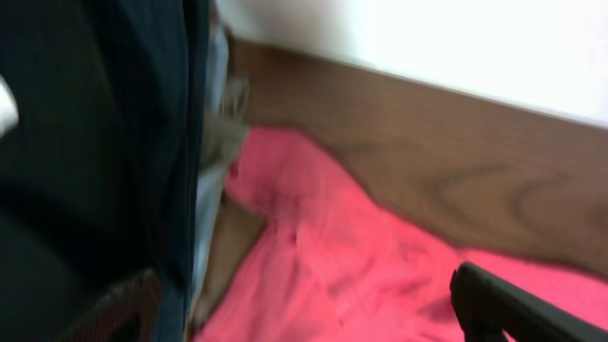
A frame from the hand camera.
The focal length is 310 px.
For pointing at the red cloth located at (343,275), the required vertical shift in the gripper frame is down.
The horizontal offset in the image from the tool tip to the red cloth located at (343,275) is 1.2 inches right.
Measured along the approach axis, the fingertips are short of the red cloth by 4.5 inches.
